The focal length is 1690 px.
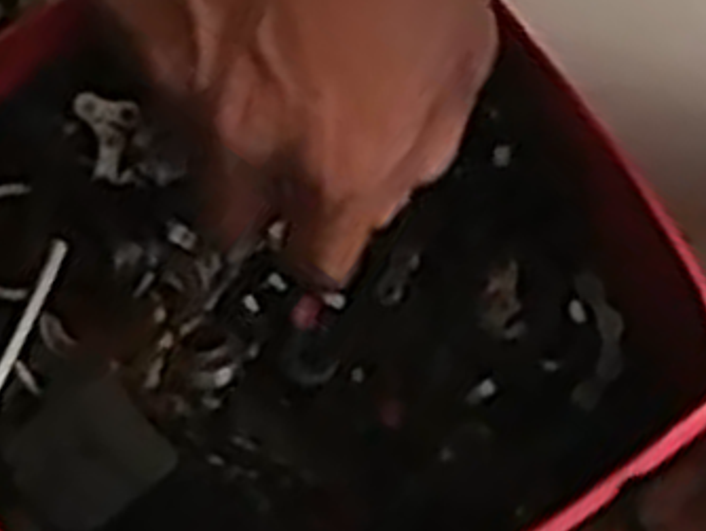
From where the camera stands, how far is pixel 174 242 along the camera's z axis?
1.652ft

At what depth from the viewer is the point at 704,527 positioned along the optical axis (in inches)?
13.74

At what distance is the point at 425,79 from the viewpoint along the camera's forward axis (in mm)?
412

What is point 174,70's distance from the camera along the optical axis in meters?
0.415

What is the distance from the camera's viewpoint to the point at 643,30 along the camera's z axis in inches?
23.96

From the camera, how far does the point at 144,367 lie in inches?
19.94

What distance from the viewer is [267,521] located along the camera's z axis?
0.507m

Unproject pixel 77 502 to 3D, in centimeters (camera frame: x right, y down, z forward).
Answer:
(-7.9, 6.8, 48.4)

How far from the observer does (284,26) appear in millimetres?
397

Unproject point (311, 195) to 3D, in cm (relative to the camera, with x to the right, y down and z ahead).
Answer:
(-1.0, -1.7, 41.7)

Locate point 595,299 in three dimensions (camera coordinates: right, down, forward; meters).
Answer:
(0.076, 0.011, 0.528)

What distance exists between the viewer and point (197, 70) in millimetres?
412
